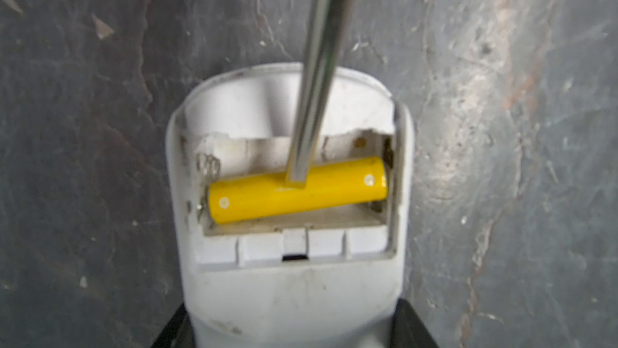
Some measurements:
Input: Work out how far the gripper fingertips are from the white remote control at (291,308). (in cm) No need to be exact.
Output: 2
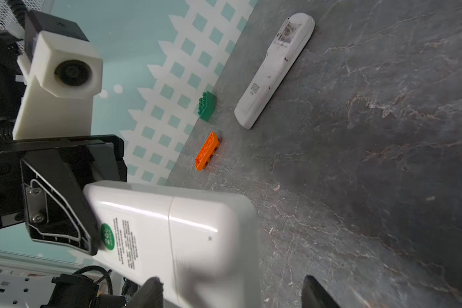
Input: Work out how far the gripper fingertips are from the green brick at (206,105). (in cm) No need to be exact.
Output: 42
